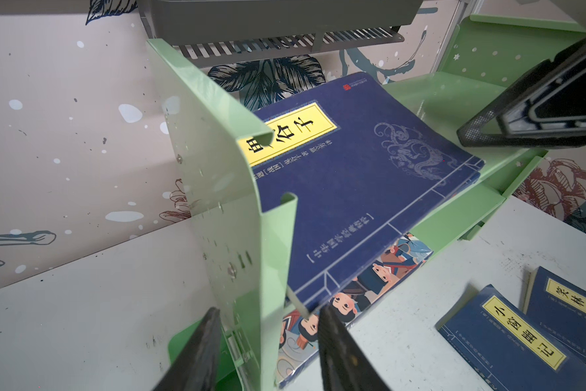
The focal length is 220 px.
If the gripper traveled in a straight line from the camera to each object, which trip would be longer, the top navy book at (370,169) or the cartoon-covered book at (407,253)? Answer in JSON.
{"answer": "the cartoon-covered book"}

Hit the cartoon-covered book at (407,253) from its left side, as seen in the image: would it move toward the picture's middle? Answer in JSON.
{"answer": "no"}

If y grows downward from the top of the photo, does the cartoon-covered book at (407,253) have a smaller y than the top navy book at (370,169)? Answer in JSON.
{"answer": "no"}

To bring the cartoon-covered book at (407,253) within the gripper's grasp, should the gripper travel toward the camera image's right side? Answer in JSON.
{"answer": "yes"}

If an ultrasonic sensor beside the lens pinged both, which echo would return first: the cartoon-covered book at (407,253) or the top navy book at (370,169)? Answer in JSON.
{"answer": "the top navy book"}

